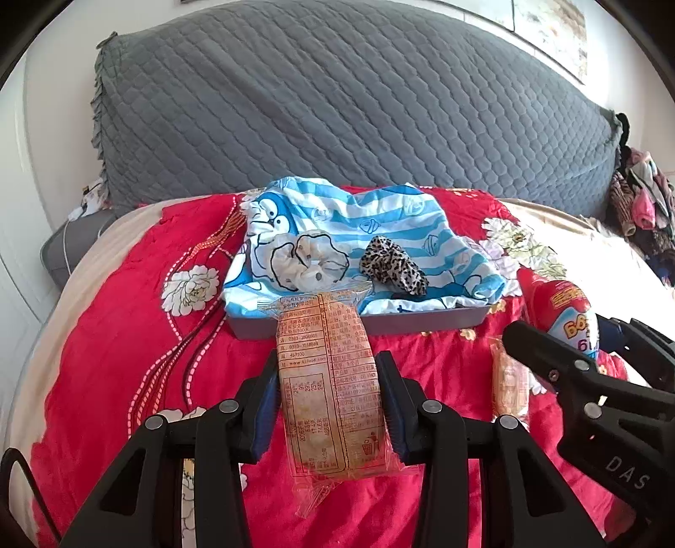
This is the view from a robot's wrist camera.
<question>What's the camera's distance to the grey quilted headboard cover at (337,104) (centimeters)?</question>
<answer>51.6 cm</answer>
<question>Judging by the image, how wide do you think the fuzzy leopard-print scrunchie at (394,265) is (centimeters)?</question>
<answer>4.9 cm</answer>
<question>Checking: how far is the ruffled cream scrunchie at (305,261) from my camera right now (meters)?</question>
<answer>0.330 m</answer>
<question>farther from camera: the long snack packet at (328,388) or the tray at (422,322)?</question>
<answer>the tray</answer>
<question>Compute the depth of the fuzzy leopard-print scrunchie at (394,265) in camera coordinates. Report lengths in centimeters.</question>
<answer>29.7 cm</answer>
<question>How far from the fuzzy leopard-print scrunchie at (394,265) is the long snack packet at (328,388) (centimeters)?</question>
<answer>22.6 cm</answer>
